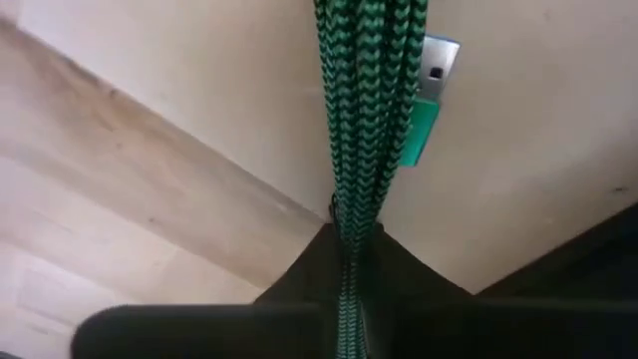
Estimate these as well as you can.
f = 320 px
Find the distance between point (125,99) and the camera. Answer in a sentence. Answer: From the viewpoint of this photo, point (125,99) is 8.4 centimeters away.
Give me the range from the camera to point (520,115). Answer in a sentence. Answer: In this image, the depth of point (520,115) is roughly 7.7 centimeters.
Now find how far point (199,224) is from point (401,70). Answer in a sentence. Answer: The 3D distance between point (401,70) and point (199,224) comes to 7.8 centimeters.
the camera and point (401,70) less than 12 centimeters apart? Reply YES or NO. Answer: YES
